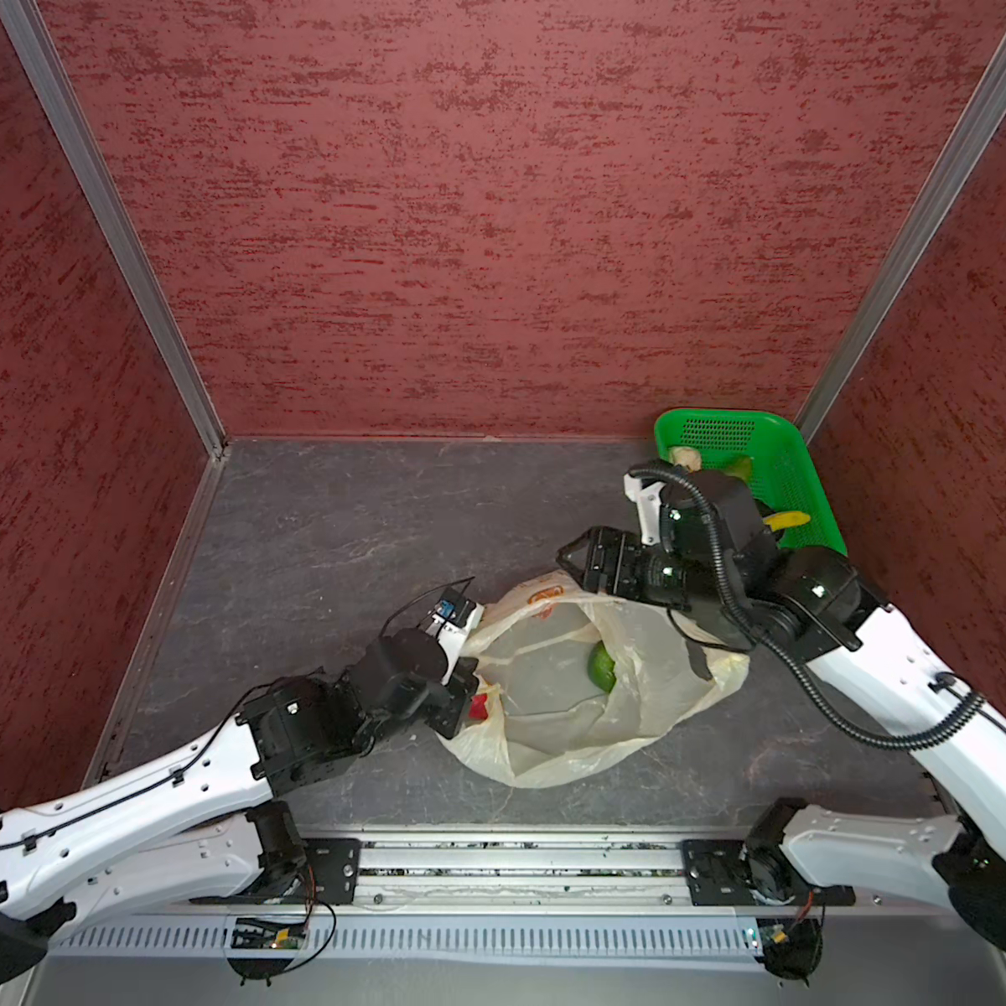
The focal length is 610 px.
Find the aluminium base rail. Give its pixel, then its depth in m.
(610, 873), 0.766 m
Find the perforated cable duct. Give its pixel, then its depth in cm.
(192, 939), 71.2 cm
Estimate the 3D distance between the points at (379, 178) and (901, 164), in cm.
74.6
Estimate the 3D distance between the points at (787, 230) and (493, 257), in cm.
45.4
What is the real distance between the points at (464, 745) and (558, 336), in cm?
71.4
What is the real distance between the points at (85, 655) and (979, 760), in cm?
101.0
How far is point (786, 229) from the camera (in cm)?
93.4
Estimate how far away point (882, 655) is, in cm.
43.1
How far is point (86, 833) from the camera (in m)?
0.432
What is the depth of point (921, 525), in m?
0.926
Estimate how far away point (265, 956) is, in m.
0.713
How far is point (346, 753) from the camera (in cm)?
51.1
